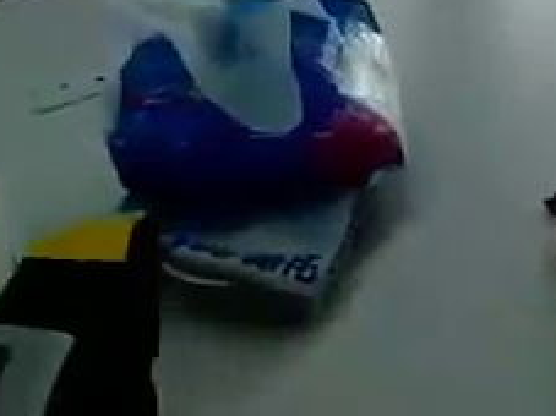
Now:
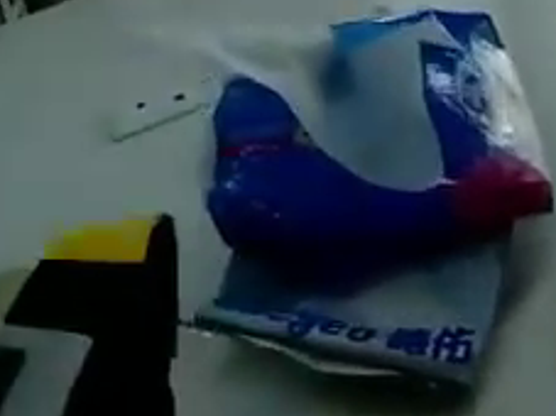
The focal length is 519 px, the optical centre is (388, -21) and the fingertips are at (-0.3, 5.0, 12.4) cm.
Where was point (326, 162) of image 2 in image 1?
[212, 111]
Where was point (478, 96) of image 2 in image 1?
[342, 60]
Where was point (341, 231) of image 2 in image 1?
[221, 171]
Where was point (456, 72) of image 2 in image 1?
[326, 40]
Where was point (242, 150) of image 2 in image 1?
[143, 102]
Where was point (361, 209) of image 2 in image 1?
[239, 153]
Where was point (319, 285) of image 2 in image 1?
[200, 219]
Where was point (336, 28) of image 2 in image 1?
[231, 0]
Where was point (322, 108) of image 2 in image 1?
[211, 66]
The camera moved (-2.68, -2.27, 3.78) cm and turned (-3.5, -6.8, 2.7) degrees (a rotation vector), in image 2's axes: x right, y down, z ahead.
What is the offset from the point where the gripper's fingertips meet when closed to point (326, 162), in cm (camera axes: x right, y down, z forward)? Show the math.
Match in image 1: (212, 111)
Lens distortion: large, but it mostly cancels out here
With the camera's turn undone = (212, 111) rotated by (3.5, 6.8, -2.7) degrees = (286, 80)
Disparity in y = 80 − 162 = -82 px
Pixels from centre = 80 − (-21) = 101 px
Depth = (focal length × move down − pixels from centre × move ahead) / disparity = (519 × (-2.27) − 101 × 3.78) / (-82) = (-1178.13 − 381.78) / (-82) = -1559.91 / (-82) = 19.0 cm
Right of the camera ≈ -2.4 cm
Down from the camera ≈ 7.0 cm
Offset = (right, down, depth) − fingertips = (-2.4, 7.0, 19.0) − (-0.3, 5.0, 12.4) = (-2.1, 2.0, 6.6) cm
Between the fingers? no
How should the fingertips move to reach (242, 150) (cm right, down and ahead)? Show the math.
Match in image 1: (143, 102)
Lens distortion: large, but it mostly cancels out here
With the camera's turn undone = (143, 102) rotated by (3.5, 6.8, -2.7) degrees = (222, 73)
Disparity in y = 73 − 150 = -77 px
Pixels from centre = 73 − (-21) = 94 px
Depth = (focal length × move down − pixels from centre × move ahead) / disparity = (519 × (-2.27) − 94 × 3.78) / (-77) = (-1178.13 − 355.32) / (-77) = -1533.45 / (-77) = 19.9 cm
Right of the camera ≈ -6.0 cm
Down from the camera ≈ 7.0 cm
Offset = (right, down, depth) − fingertips = (-6.0, 7.0, 19.9) − (-0.3, 5.0, 12.4) = (-5.7, 2.0, 7.5) cm
Between the fingers? no
